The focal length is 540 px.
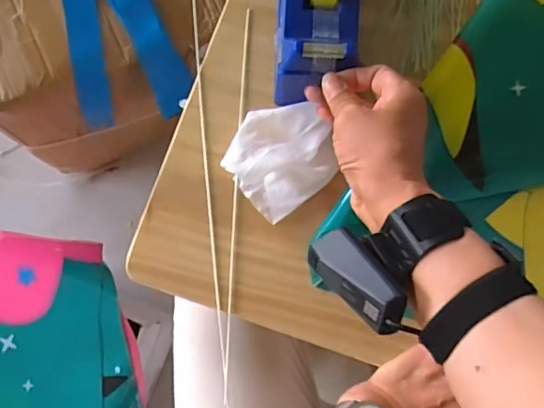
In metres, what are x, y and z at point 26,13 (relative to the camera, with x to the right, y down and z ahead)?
(-0.319, -0.248, 0.704)

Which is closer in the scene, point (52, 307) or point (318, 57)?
point (318, 57)

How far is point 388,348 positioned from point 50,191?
77.0 centimetres

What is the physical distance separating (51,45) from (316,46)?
17.14 inches

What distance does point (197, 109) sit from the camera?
501mm

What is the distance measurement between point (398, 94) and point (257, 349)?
0.254 metres

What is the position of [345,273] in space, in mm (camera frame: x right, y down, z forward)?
(45, 43, 330)

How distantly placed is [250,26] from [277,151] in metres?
0.142

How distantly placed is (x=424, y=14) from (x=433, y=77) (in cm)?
7.0

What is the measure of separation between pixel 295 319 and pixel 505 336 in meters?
0.223

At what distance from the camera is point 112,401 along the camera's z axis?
68.4cm

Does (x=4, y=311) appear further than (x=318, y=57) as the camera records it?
Yes

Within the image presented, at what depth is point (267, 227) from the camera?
483 mm

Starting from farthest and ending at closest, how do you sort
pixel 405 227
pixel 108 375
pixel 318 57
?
pixel 108 375 → pixel 318 57 → pixel 405 227

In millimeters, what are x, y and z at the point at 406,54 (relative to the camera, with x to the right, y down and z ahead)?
(125, -139, 502)

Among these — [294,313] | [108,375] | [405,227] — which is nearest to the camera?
[405,227]

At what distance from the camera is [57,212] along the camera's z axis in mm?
1018

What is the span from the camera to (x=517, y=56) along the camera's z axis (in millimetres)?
497

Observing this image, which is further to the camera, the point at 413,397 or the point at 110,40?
the point at 110,40

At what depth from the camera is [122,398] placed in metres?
0.696

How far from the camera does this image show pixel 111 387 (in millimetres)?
678

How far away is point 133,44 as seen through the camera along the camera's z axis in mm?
713

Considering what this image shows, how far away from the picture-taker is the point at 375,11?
52.4cm
